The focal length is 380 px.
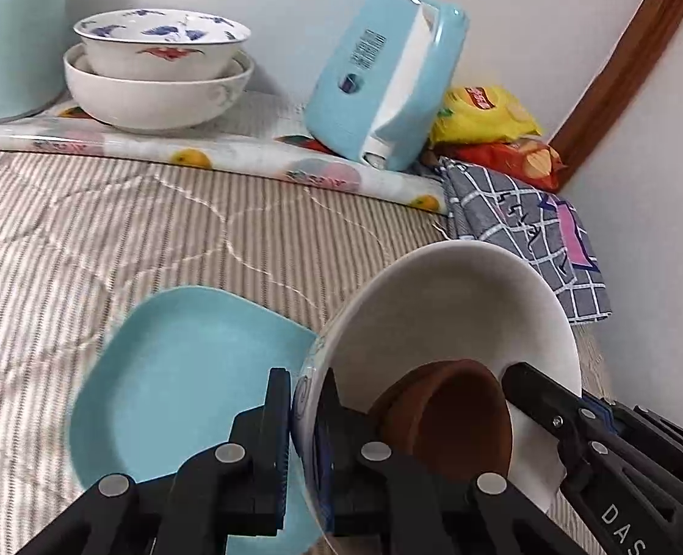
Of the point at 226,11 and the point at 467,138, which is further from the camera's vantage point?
the point at 467,138

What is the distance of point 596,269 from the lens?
44.7 centimetres

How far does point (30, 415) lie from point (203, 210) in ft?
0.681

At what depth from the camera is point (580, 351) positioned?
405mm

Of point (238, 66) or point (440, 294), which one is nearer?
point (440, 294)

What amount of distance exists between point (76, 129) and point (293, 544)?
36.5 cm

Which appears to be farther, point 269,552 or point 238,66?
point 238,66

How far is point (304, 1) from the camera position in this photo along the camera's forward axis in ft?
1.205

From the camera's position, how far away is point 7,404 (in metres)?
0.146

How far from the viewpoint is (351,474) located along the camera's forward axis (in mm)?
75

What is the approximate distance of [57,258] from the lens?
214mm

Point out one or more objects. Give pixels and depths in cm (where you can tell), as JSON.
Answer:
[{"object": "light blue thermos jug", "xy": [13, 17]}, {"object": "light blue square plate", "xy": [184, 379], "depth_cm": 19.8}]

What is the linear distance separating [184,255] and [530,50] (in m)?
0.580

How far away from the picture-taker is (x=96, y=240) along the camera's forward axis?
236 millimetres

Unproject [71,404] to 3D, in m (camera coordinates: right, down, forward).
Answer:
(-0.156, 0.075, 0.168)

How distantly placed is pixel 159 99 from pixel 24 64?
0.582ft

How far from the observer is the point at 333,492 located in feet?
0.229

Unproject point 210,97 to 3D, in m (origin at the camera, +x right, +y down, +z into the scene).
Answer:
(-0.108, -0.155, 0.281)
